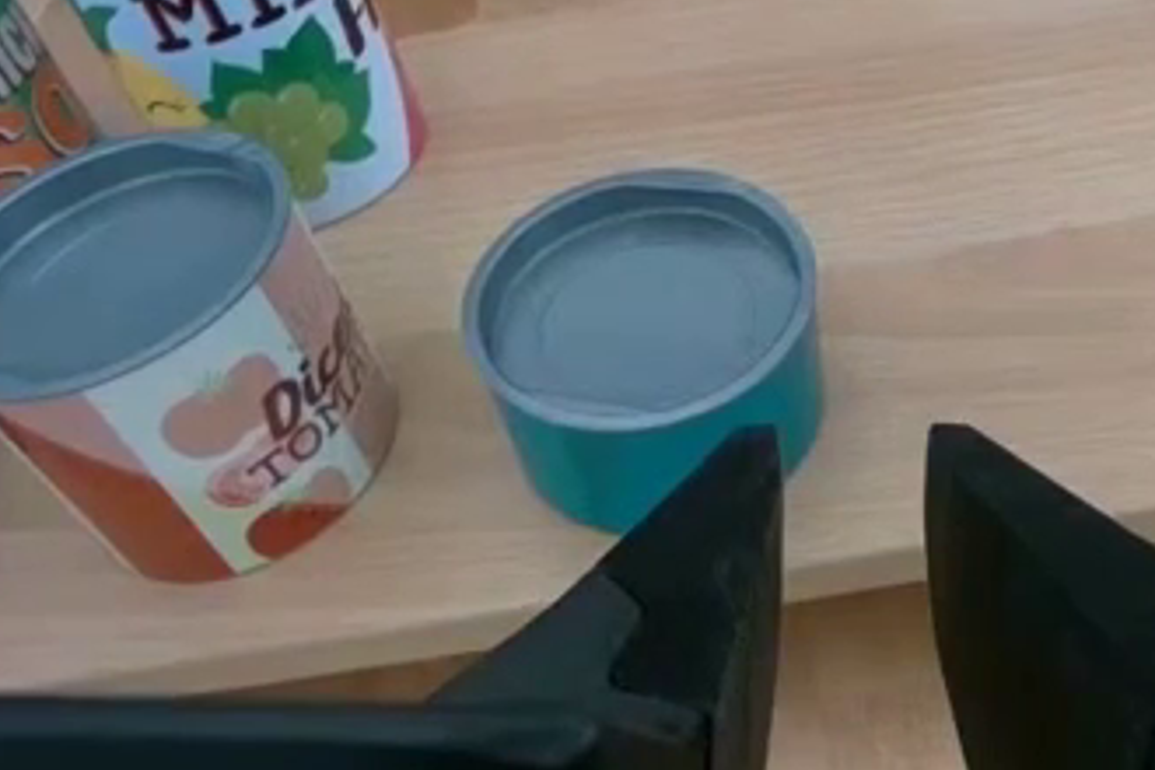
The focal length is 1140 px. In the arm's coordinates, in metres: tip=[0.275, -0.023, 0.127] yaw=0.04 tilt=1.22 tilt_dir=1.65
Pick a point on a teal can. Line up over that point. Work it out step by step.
Teal can: pixel (645, 334)
Spot straight below the gripper: below the picture
Gap right in the picture ≈ -0.034 m
Gap up in the picture ≈ 0.078 m
Picture right, in the arm's axes = (cos(yaw), sin(yaw)) = (cos(0.04), sin(0.04)) = (0.999, 0.040)
Picture up, in the arm's axes = (-sin(yaw), cos(yaw)) = (-0.040, 0.999)
Move = gap right × picture right + gap up × picture up = -0.034 × (0.999, 0.040) + 0.078 × (-0.040, 0.999) = (-0.037, 0.077) m
New position = tip + move = (0.275, -0.023) + (-0.037, 0.077) = (0.238, 0.054) m
Distance to move = √((-0.037)² + 0.077²) = 0.085 m
Lined up before moving (within 0.02 m)? 0.085 ≥ 0.02, so no
